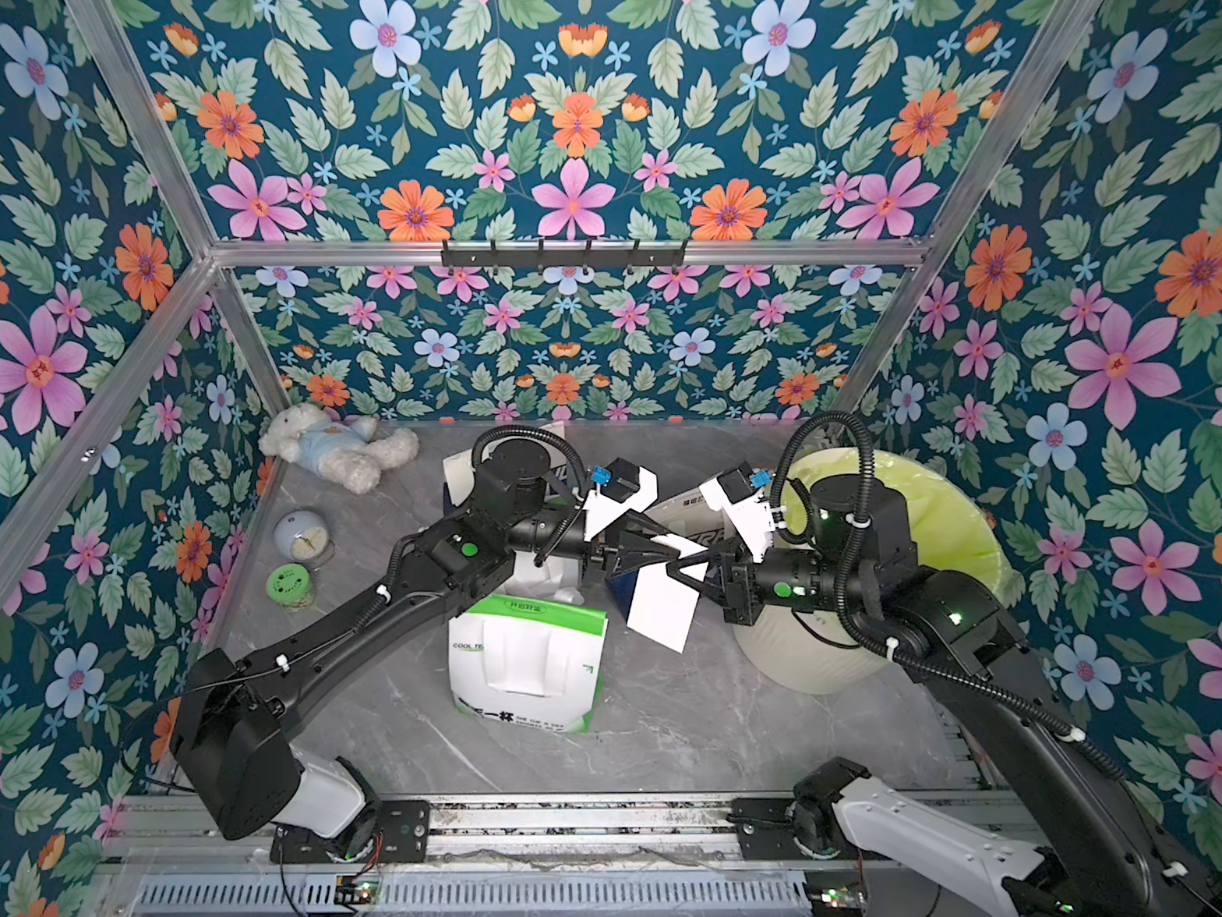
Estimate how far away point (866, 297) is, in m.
1.031
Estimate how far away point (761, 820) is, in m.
0.742
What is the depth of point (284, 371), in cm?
115.9
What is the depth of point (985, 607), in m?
0.437
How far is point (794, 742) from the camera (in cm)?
83.2
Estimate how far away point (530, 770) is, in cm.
80.9
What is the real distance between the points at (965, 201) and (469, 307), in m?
0.808
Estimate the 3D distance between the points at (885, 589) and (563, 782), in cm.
53.2
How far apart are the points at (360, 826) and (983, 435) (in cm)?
102.4
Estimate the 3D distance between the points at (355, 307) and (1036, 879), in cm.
113.5
